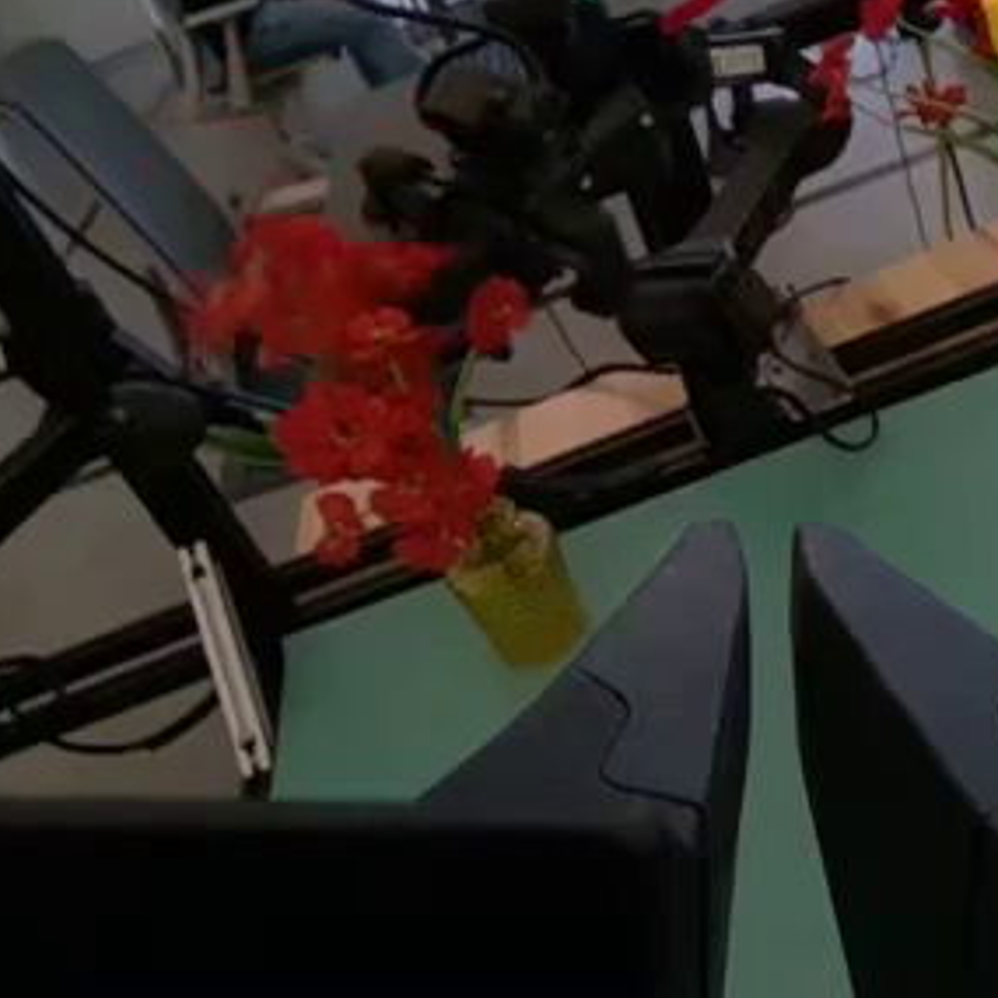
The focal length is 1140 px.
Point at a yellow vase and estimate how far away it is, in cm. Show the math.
Position in the image: (520, 590)
Opposite edges: (475, 620), (563, 556)
Apparent span = sqrt((563 - 475)^2 + (620 - 556)^2) = 109 px
Real span ≈ 6.5 cm
Distance = focal length * real span / apparent span = 1140 * 6.5 / 109 = 68.0 cm
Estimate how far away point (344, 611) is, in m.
0.80
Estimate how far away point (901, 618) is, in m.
0.08
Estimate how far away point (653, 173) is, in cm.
69.1
